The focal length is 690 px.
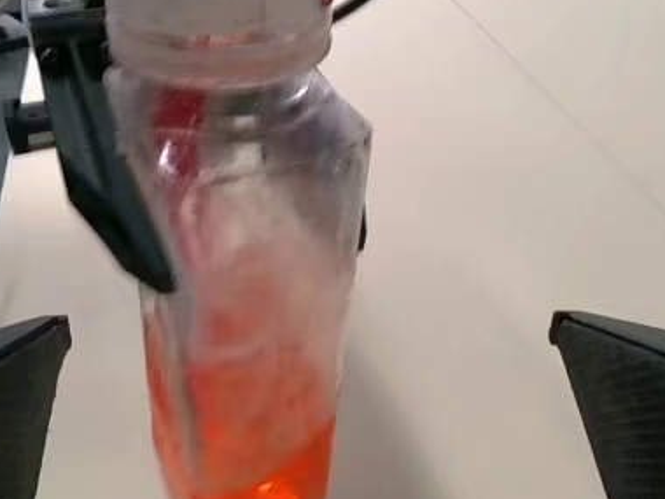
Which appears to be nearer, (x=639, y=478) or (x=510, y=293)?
(x=639, y=478)

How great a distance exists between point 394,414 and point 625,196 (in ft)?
0.678

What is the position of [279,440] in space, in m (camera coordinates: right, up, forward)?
(-0.015, -0.052, 0.183)

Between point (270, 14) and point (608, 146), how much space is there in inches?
15.01

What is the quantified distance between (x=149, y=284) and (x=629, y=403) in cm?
9.1

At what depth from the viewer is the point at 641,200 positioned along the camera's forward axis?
408 millimetres

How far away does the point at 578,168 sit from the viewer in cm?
43.1

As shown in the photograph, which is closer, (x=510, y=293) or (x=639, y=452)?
(x=639, y=452)

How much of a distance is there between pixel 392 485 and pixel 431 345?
7.6 centimetres

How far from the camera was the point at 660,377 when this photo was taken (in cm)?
8.3

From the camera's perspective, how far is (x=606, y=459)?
0.093 metres

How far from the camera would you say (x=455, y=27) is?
0.574 m

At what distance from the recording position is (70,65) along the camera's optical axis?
160 millimetres

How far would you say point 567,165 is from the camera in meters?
0.434

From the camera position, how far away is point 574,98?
49.1 centimetres

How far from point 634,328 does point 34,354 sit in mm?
77

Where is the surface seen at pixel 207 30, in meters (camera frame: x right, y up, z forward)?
(-0.021, 0.036, 0.111)

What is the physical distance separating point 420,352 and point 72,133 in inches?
8.37

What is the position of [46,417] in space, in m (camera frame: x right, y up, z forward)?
(-0.038, -0.022, 0.086)

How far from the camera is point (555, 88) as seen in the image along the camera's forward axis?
0.501m
